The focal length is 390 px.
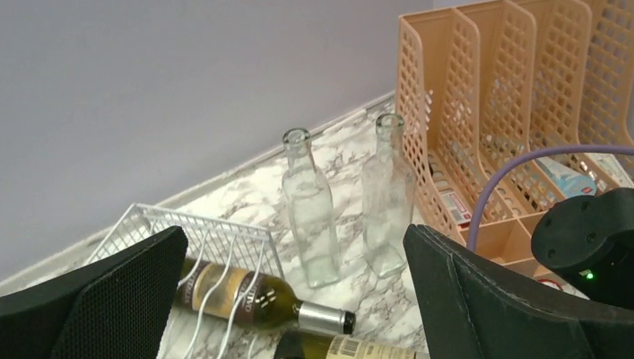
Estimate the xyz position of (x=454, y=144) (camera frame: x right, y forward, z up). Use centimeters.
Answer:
(23.5, 66.8, 6.1)

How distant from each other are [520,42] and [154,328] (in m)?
0.604

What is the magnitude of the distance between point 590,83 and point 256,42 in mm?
563

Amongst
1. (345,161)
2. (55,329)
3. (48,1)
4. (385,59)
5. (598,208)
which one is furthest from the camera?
(385,59)

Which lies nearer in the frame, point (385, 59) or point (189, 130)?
point (189, 130)

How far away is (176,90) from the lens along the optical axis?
2.081 ft

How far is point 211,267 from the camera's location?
0.516 metres

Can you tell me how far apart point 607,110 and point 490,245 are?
0.306 m

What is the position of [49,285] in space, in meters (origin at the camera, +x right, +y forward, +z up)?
(-0.062, 0.088, -0.025)

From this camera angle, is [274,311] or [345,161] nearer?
[274,311]

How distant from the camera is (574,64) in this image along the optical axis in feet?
1.864

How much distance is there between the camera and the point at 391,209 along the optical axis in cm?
48.0

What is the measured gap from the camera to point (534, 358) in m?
0.068

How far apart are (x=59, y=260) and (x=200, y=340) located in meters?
0.322

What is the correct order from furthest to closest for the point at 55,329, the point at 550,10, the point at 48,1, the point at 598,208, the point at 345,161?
1. the point at 345,161
2. the point at 550,10
3. the point at 48,1
4. the point at 598,208
5. the point at 55,329

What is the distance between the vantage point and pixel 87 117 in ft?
1.901

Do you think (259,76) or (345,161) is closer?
(259,76)

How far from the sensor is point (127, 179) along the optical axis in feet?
2.200

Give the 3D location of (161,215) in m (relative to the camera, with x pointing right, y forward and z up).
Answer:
(-0.210, 0.521, -0.049)

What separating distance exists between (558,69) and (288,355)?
57.7 cm

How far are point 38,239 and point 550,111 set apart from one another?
87.5 cm

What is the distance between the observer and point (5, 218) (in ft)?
1.933

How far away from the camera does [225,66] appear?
2.171ft
